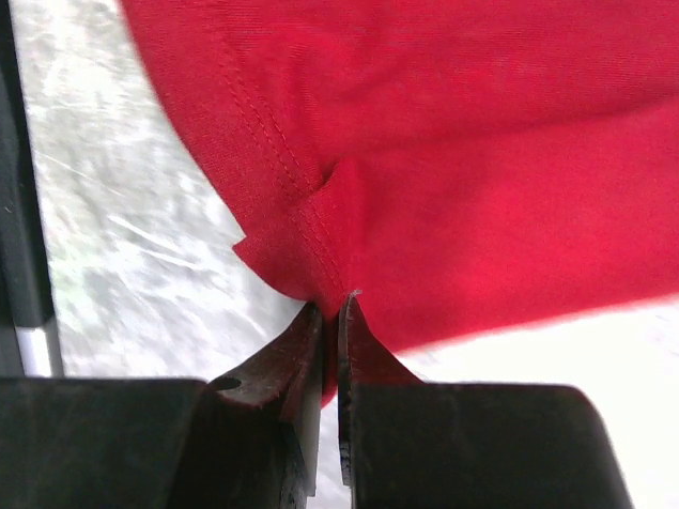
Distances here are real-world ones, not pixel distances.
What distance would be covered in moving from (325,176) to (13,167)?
0.102 m

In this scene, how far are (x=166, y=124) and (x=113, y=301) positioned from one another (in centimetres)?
7.5

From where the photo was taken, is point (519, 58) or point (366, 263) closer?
point (519, 58)

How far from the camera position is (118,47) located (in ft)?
0.403

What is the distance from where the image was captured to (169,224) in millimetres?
151

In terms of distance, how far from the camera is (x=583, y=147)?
0.467 feet

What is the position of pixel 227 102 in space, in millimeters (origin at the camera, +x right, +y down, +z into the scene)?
(-34, -46, 128)

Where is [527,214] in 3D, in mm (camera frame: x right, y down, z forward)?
(69, -15, 153)

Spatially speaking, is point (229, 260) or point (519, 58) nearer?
point (519, 58)

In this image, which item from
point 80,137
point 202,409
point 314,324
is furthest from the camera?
point 80,137

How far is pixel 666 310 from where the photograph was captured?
0.186 m

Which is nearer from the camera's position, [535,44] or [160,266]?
[535,44]

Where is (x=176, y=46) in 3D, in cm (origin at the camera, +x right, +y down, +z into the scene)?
(-4.7, -6.0, 12.1)

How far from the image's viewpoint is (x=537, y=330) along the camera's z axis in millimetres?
187

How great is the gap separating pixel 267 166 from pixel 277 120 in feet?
0.048

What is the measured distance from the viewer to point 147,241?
15.4cm

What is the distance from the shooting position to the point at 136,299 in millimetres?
166

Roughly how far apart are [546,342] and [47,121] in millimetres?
213

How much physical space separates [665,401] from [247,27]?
10.41 inches

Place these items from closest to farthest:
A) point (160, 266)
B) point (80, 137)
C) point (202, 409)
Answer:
point (202, 409) < point (80, 137) < point (160, 266)

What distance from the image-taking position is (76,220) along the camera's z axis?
0.487 ft

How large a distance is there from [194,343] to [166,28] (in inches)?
4.66

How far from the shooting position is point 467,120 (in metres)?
0.138
